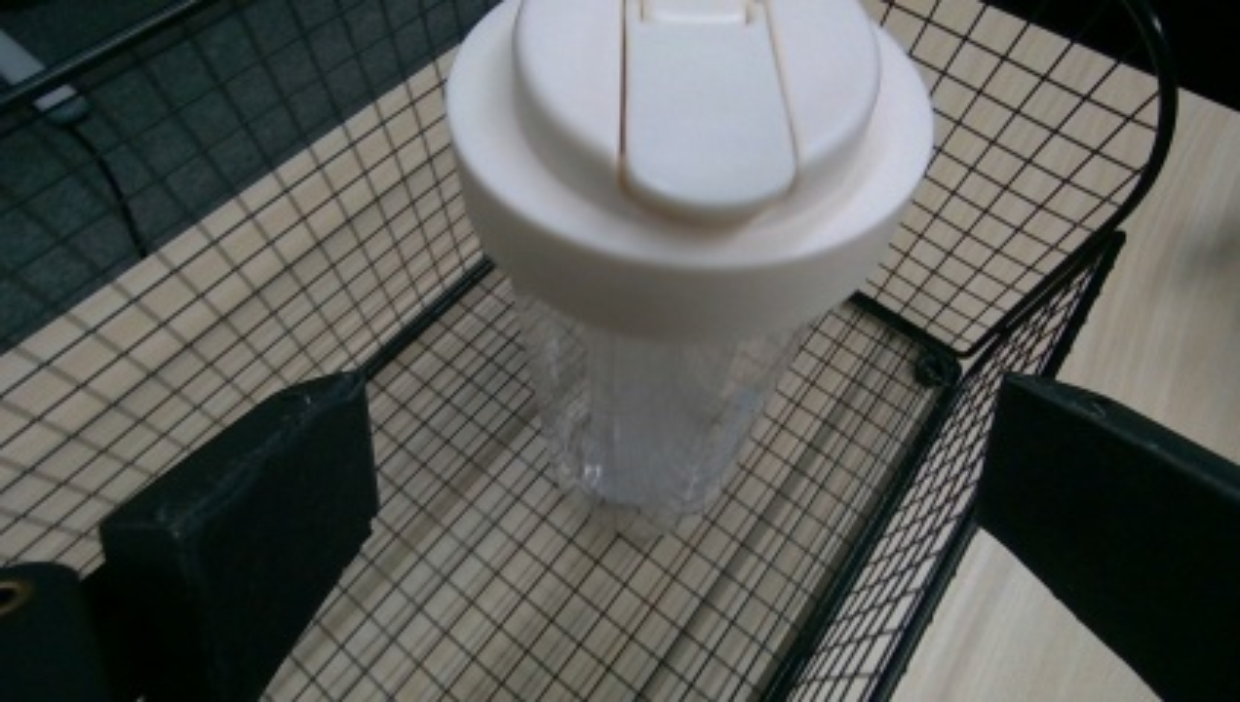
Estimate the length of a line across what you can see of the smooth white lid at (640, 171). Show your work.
Real size ≈ 7.1 cm
Opposite edges: (460, 171), (922, 171)
Size in the image = 922 − 460 = 462 px
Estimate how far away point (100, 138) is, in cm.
118.7
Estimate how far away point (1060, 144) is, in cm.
36.0
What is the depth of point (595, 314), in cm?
10.1
